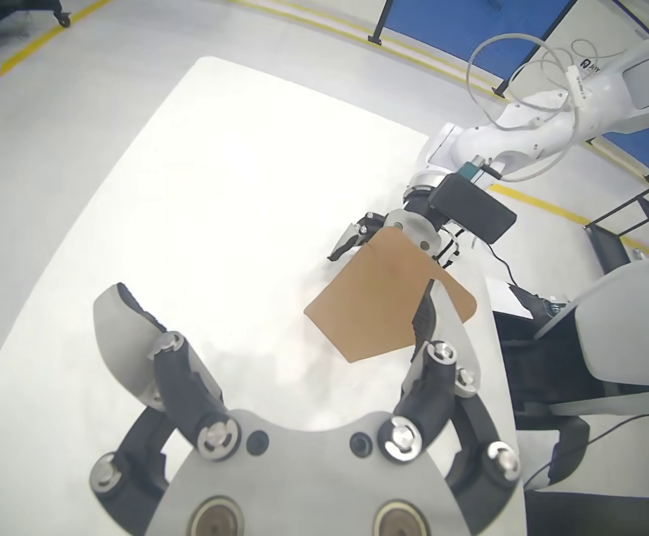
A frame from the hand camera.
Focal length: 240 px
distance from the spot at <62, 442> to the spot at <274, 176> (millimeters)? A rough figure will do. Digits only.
385

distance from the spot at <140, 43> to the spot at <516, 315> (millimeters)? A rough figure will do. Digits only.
2466

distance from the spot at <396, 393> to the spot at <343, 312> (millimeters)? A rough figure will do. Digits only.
130

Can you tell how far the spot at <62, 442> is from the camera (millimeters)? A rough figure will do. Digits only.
184

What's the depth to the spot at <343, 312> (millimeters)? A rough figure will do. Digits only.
248

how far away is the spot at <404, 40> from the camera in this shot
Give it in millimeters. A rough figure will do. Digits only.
2187

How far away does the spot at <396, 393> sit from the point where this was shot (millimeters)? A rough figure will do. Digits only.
286

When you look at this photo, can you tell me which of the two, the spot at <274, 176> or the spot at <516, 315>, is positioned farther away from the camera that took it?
spot at <516, 315>

